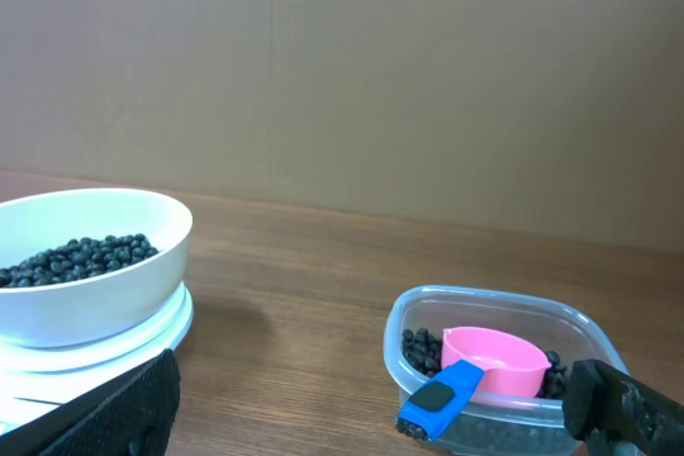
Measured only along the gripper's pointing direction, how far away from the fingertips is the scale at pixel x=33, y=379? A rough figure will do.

14 centimetres

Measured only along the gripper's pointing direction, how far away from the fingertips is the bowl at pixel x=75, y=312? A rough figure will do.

14 centimetres

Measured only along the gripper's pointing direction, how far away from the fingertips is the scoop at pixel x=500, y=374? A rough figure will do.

13 centimetres

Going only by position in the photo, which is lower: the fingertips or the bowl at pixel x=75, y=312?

the fingertips

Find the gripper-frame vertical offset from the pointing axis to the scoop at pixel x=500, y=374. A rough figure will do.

down 12 centimetres

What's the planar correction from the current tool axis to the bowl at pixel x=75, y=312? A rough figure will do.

left 20 centimetres; down 9 centimetres

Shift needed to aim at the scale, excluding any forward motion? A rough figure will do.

left 24 centimetres; down 14 centimetres

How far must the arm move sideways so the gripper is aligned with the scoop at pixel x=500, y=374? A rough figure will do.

right 8 centimetres

